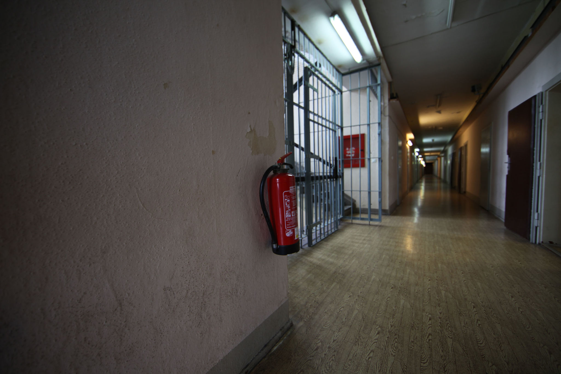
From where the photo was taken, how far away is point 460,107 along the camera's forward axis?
795 cm

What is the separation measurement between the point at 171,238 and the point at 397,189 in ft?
25.3

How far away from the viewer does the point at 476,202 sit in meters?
7.23

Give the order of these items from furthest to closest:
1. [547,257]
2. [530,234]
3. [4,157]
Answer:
[530,234]
[547,257]
[4,157]

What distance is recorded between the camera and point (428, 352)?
1381 millimetres

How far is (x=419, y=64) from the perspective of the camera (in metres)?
5.00

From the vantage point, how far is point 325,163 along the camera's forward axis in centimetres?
417

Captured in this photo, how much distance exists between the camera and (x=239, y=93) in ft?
4.17

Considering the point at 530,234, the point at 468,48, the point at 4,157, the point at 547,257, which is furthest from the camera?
the point at 468,48

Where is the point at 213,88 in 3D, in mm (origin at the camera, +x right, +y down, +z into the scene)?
(-336, -497, 1118)

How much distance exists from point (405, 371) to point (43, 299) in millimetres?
1672

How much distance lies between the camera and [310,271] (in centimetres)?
255

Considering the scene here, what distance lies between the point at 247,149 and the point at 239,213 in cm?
38

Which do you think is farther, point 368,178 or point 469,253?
point 368,178

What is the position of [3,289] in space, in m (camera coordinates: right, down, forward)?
(-0.69, 0.26, 0.56)

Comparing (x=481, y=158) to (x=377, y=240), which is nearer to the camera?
(x=377, y=240)

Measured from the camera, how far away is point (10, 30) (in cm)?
57

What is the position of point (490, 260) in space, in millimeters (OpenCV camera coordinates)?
(2559, 898, 2711)

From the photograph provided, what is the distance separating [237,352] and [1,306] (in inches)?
40.5

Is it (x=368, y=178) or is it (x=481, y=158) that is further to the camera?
(x=481, y=158)

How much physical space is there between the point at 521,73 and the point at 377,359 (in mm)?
5498

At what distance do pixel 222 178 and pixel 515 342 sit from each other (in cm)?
213

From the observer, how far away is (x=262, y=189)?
4.24 feet
